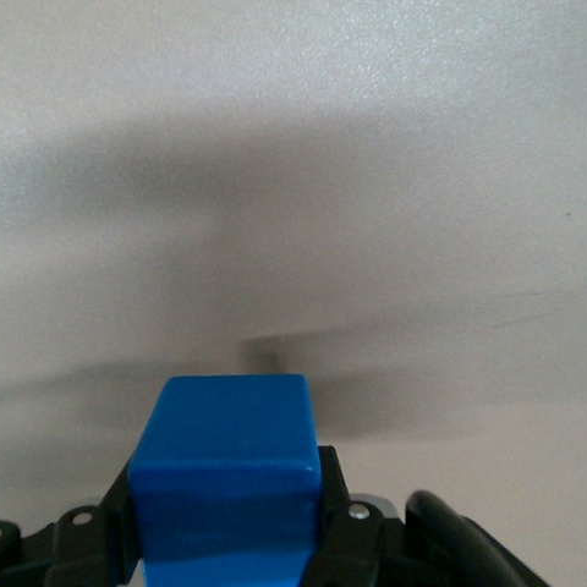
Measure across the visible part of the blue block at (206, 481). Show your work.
Physical size ~ 4.8 cm
Edge pixels: (129, 481), (319, 481)
Size in pixels = 319 - 129 = 190 px
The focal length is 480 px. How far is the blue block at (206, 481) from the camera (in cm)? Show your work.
Distance from the camera = focal length * physical size / size in pixels = 480 * 4.8 / 190 = 12.1 cm
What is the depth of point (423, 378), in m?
0.184
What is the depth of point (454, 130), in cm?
15.0
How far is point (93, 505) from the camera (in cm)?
11.8
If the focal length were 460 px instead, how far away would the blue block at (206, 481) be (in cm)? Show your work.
Distance from the camera = focal length * physical size / size in pixels = 460 * 4.8 / 190 = 11.6 cm
